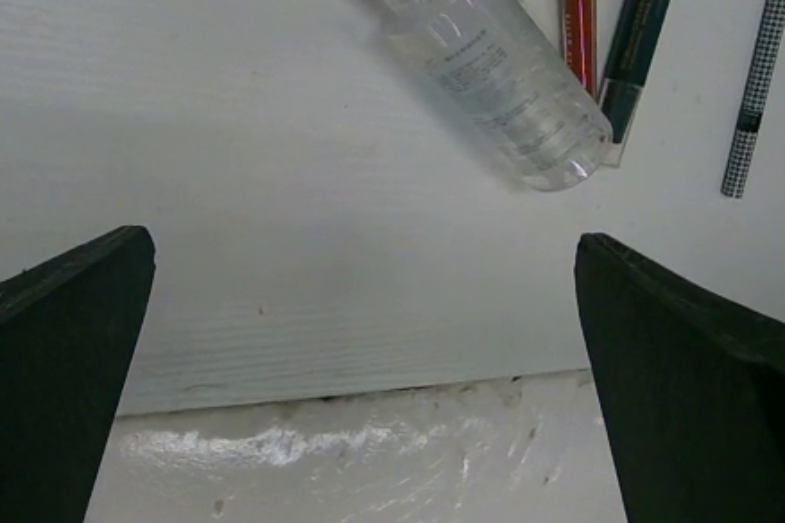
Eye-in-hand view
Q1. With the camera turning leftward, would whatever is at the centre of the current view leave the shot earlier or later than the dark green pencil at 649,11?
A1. Later

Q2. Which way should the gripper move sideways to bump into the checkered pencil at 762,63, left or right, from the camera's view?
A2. Right

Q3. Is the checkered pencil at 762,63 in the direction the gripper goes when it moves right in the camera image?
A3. Yes

